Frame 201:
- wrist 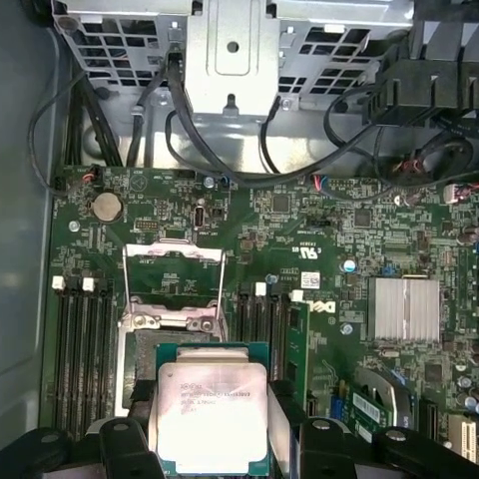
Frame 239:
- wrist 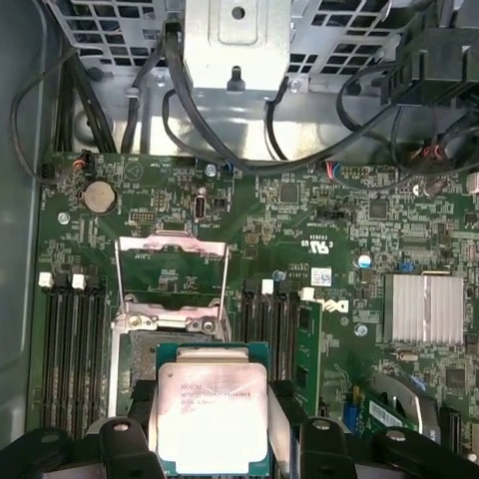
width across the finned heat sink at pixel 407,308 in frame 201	4.7 cm
